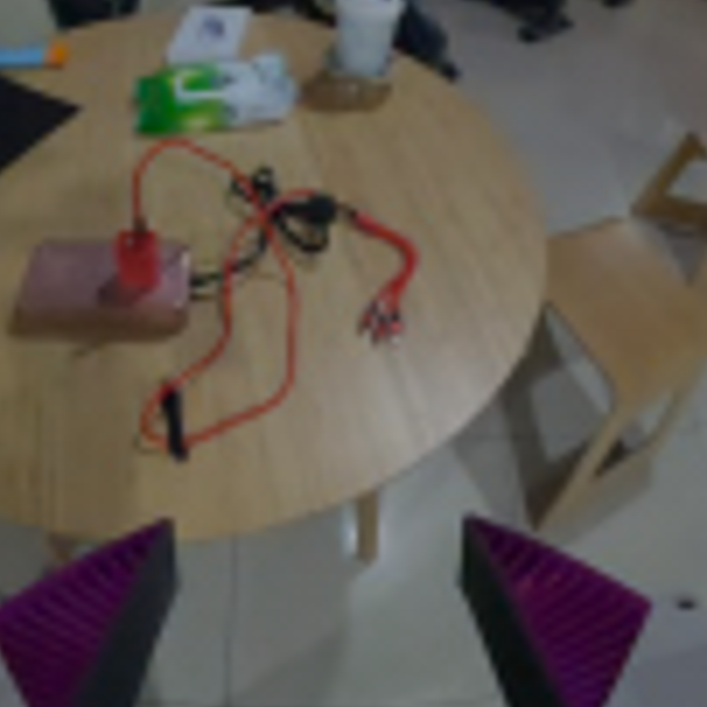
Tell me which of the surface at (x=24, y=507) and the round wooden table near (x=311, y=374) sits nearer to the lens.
surface at (x=24, y=507)
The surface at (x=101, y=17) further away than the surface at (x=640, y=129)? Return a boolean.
False
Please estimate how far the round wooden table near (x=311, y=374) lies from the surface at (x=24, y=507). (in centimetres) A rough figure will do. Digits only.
27
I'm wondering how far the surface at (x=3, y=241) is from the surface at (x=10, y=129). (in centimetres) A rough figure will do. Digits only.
22
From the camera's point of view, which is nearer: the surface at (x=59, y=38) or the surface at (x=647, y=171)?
surface at (x=59, y=38)
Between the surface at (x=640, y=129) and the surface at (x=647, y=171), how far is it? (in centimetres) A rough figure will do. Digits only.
36
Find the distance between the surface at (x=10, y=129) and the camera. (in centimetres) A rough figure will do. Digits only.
67
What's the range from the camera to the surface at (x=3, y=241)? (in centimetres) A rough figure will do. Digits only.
57
